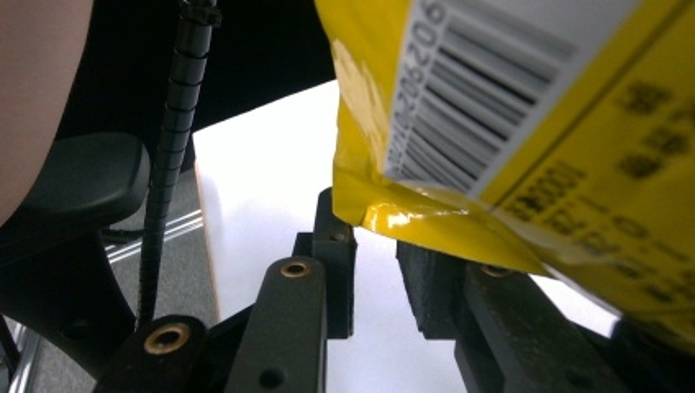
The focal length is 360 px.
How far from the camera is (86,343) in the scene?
1.009ft

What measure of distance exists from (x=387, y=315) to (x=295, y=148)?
0.556 ft

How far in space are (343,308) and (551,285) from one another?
15.6cm

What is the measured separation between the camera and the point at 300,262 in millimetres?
76

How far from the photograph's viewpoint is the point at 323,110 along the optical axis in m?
0.34

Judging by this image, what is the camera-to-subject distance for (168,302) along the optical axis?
102.7cm

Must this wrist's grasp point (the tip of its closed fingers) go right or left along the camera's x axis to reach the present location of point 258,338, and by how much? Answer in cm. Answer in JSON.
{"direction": "left", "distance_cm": 2.3}

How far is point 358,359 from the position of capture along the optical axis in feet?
0.61

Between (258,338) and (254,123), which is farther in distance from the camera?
(254,123)

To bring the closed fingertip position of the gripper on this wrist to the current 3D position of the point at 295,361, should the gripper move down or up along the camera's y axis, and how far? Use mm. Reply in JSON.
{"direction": "down", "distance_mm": 18}

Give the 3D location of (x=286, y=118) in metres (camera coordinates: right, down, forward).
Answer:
(-0.058, -0.074, 0.342)

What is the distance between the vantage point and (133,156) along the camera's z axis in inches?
9.26

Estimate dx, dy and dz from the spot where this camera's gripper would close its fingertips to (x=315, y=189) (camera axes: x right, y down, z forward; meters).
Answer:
(-0.033, -0.012, 0.162)

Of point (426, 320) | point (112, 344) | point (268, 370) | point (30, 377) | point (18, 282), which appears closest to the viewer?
point (268, 370)

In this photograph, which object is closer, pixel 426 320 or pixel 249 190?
pixel 426 320

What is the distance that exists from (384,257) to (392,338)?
50 millimetres

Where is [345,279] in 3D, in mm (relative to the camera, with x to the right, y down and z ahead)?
(0, 19, 83)

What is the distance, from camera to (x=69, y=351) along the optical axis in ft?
1.02

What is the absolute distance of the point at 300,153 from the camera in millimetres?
305

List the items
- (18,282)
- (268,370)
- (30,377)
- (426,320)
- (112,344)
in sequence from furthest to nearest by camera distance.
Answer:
(30,377)
(112,344)
(18,282)
(426,320)
(268,370)

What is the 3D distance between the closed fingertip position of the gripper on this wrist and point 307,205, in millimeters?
157

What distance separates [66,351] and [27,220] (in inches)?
7.10

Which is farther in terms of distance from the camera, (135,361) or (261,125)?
(261,125)

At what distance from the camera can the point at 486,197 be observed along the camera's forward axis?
0.07 m

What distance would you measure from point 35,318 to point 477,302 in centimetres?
34.1

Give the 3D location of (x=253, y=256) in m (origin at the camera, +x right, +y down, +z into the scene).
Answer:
(-0.064, 0.041, 0.243)

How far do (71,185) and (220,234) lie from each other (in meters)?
0.10
